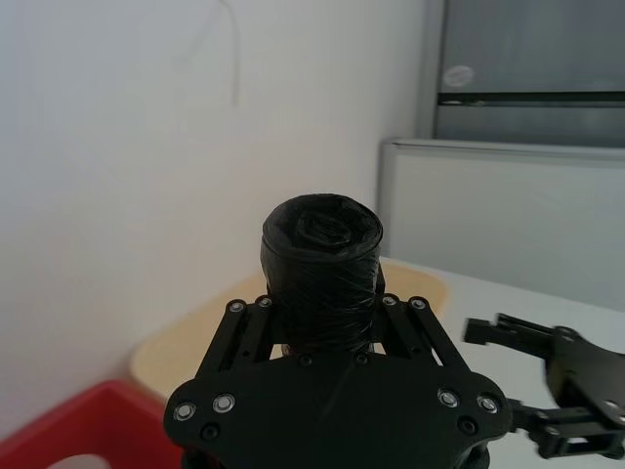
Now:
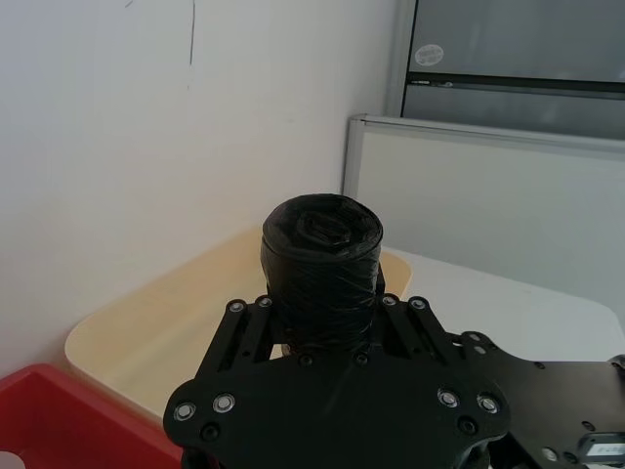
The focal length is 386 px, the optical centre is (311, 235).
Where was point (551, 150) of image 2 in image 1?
[590, 165]
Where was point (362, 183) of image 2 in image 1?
[398, 207]
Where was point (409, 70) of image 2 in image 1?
[439, 92]
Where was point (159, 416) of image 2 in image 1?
hidden
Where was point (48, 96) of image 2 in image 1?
[118, 148]
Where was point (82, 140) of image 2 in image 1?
[145, 182]
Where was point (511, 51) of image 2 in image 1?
[543, 67]
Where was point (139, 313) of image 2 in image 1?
[192, 335]
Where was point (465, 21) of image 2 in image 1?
[494, 41]
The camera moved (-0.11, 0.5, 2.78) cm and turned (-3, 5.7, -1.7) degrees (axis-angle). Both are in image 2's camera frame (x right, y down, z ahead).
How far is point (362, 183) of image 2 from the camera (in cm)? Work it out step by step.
Same point in image 1: (398, 207)
Lens distortion: small
Without the rotation = (398, 207) rotated by (3, -5.7, 1.7) degrees = (360, 189)
Disparity in y = 189 − 183 = 6 px, too small to triangulate
Depth by eye ≈ 89.5 cm
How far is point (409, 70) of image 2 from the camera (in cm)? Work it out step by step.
Same point in image 1: (439, 92)
Lens distortion: small
Without the rotation = (439, 92) rotated by (3, -5.7, 1.7) degrees = (404, 76)
Disparity in y = 76 − 70 = 6 px, too small to triangulate
Depth by eye ≈ 103.1 cm
